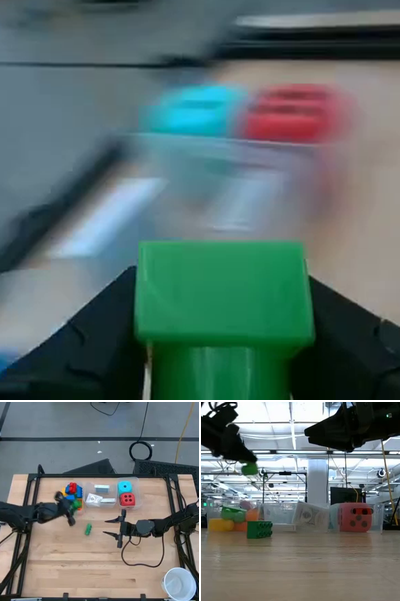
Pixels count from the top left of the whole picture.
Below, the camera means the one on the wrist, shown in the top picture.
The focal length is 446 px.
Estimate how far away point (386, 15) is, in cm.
63.3
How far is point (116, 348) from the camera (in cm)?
6.7
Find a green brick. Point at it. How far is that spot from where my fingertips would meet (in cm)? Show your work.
Where the fingertips would meet: pixel (204, 281), depth ≈ 11.0 cm
Green brick: pixel (225, 311), depth ≈ 7.7 cm
Ahead = object depth - fingertip depth = 7.7 - 11.0 = -3.3 cm
Right of the fingertips ≈ 0.1 cm
Down from the fingertips ≈ 0.0 cm
Straight-line distance = √(ahead² + right² + down²) = √((-3.3)² + 0.1² + 0.0²) = 3.3 cm
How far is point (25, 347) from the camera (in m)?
0.336
